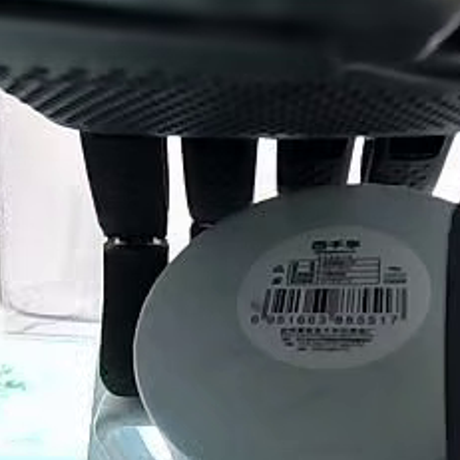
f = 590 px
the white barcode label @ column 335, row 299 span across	30 millimeters
